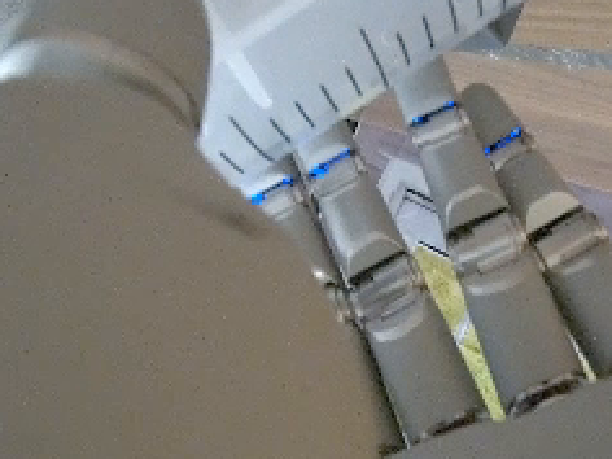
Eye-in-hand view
closest to lens, pixel (382, 123) or pixel (338, 270):
Pixel (338, 270)
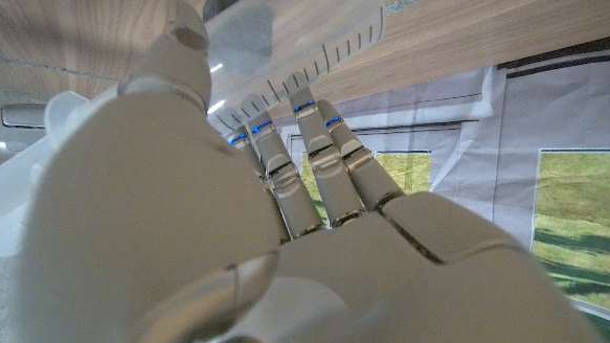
closest to lens, the syringe near (295, 36) or pixel (565, 88):
The syringe near (295, 36)
